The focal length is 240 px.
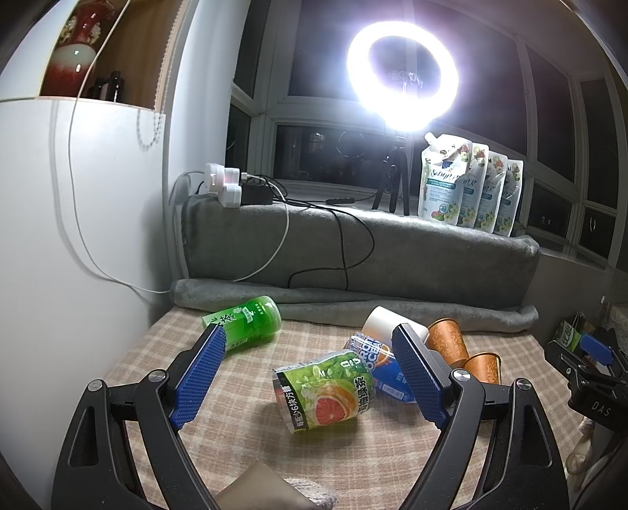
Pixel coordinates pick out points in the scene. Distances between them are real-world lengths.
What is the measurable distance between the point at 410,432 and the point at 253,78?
1.345m

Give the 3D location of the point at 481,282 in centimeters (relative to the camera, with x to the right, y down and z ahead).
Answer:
(37.7, 4.7, 43.2)

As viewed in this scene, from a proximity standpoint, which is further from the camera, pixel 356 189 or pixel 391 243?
pixel 356 189

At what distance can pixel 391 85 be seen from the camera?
16.25 inches

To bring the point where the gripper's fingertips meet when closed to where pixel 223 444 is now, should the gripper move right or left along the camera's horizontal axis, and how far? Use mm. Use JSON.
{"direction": "left", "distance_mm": 93}

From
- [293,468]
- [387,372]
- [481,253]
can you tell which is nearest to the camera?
[293,468]

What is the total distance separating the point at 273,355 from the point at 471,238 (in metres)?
0.433

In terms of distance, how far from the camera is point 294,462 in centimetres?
18.8

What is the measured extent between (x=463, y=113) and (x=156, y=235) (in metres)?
1.464

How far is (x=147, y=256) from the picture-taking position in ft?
1.340

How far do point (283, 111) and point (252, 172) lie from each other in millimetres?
343

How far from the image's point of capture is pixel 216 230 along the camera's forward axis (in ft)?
1.460

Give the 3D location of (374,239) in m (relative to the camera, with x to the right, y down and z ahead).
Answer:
(0.118, -0.038, 0.426)

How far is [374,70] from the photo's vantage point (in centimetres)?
39.4

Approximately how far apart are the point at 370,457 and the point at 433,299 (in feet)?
1.145

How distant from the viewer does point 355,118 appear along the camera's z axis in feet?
3.298

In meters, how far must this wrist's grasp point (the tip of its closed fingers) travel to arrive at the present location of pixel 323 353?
0.266

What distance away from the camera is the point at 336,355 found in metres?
0.254

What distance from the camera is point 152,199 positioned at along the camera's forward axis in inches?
15.77

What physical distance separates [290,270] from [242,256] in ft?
0.320

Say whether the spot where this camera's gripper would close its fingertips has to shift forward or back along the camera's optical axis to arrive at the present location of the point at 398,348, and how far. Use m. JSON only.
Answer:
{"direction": "back", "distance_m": 0.026}

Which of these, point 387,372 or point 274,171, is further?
point 274,171

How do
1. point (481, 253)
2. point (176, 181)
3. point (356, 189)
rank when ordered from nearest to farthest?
point (481, 253) < point (176, 181) < point (356, 189)

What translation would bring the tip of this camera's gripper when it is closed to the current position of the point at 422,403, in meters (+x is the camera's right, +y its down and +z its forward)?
(0.043, 0.019, -0.059)

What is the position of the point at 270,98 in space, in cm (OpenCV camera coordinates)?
(-19.0, -79.0, 97.3)

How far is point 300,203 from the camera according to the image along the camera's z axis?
451 millimetres

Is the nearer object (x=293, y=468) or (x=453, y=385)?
(x=453, y=385)
